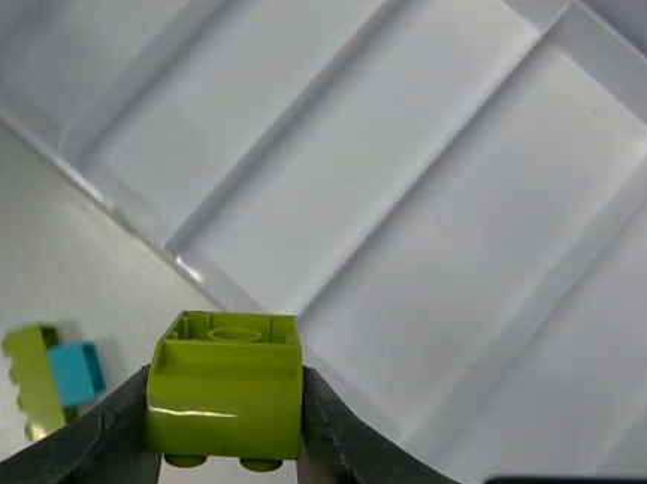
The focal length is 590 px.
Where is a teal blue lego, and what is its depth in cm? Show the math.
Location: (76, 369)
Endpoints: (56, 379), (99, 366)
Size in the image = sqrt((99 - 56)**2 + (379 - 366)**2) = 45 px
True size ~ 2.4 cm
Depth = focal length * true size / size in the image = 590 * 2.4 / 45 = 31.5 cm
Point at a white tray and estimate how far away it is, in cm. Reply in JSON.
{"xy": [405, 151], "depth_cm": 35.7}
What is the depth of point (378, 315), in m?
0.351
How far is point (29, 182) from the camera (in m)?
0.352
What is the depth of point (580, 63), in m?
0.361
